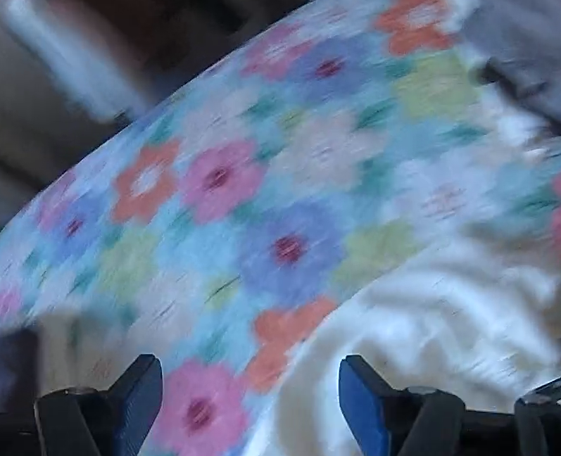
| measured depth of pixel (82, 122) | 154.4 centimetres |
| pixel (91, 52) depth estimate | 106.7 centimetres |
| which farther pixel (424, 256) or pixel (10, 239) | pixel (10, 239) |
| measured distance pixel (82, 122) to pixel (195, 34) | 57.3 centimetres |
